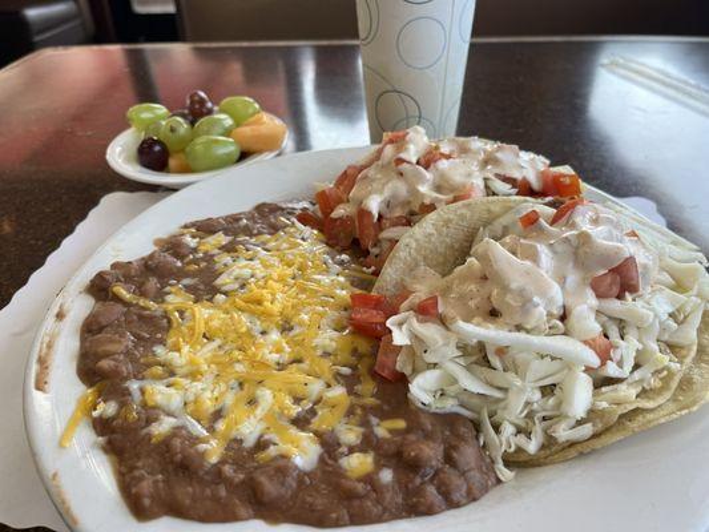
Say the depth of the cantaloupe chunk at (260, 133).
a: 26 cm
b: 12 cm
c: 57 cm
c: 57 cm
Say the depth of pixel (154, 246).
a: 48 cm
b: 103 cm
c: 22 cm
d: 219 cm
a: 48 cm
Say the depth of pixel (182, 363).
a: 40 cm
b: 27 cm
a: 40 cm
Say the depth of the shredded cabbage at (547, 327).
a: 40 cm
b: 70 cm
c: 23 cm
a: 40 cm
Say the depth of the shredded yellow cheese at (261, 347).
a: 67 cm
b: 41 cm
b: 41 cm
Say the depth of the white oval plate at (164, 178).
a: 106 cm
b: 14 cm
c: 54 cm
d: 27 cm
c: 54 cm
I'd like the distance from the camera to the green grape at (212, 153).
a: 54 cm
b: 189 cm
c: 353 cm
d: 102 cm
a: 54 cm
Give the depth of pixel (448, 217) relative to the camera.
a: 31 cm
b: 45 cm
b: 45 cm
